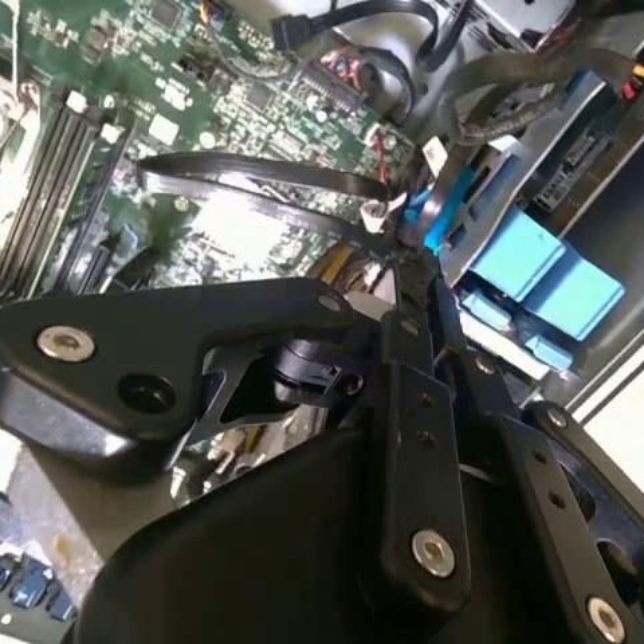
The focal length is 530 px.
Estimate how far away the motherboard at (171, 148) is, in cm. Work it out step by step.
True span ≈ 23.0 cm
Edge pixels: (6, 148), (412, 148)
Apparent span = 412 − 6 = 406 px
Distance = focal length × true span / apparent span = 530 × 23.0 / 406 = 30.0 cm
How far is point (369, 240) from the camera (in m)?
0.163
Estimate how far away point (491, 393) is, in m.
0.113
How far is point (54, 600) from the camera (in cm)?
29.9
